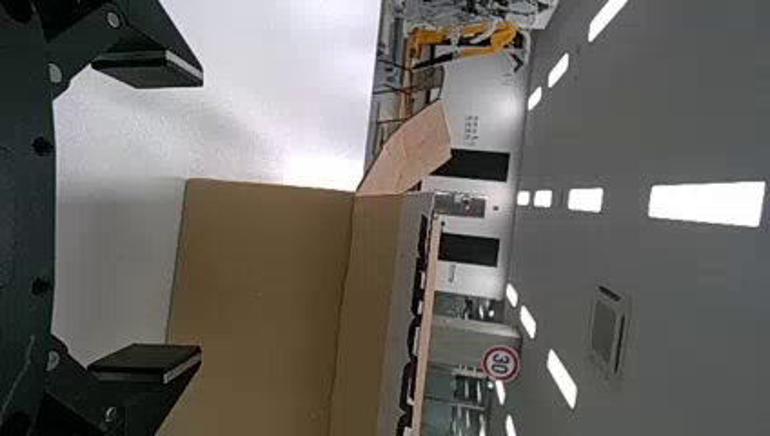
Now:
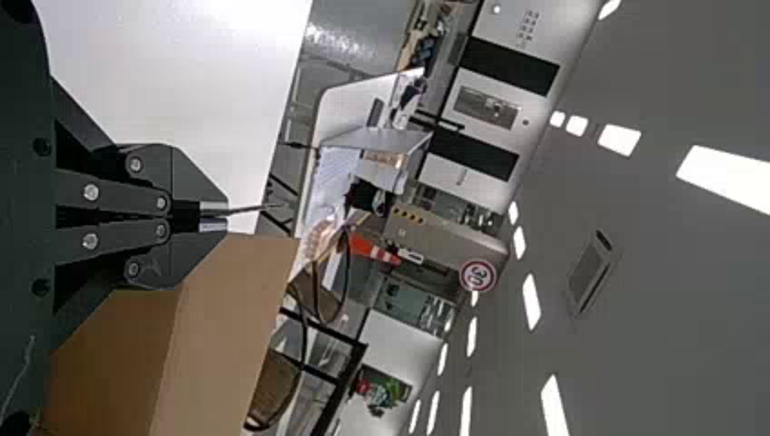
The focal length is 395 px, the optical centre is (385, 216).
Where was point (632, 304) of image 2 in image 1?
[662, 346]
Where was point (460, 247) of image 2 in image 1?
[471, 342]
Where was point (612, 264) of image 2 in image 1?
[627, 315]
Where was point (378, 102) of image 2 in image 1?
hidden
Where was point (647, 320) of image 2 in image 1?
[683, 357]
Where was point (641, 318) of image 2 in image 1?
[677, 357]
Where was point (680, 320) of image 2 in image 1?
[714, 347]
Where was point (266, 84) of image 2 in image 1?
[350, 176]
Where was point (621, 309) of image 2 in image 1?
[654, 355]
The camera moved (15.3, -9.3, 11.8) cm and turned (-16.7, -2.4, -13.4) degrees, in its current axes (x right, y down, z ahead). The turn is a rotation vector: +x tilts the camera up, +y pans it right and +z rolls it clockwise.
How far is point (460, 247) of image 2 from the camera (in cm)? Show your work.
Match in image 1: (471, 342)
Lens distortion: small
Without the rotation = (471, 342) rotated by (16.7, 2.4, 13.4) degrees = (466, 242)
Shift in x = 466 - 460 = 6 px, too small to triangulate
Depth ≈ 815.8 cm
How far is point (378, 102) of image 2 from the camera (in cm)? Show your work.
Match in image 1: hidden, so can't triangulate
Depth ≈ 139.8 cm
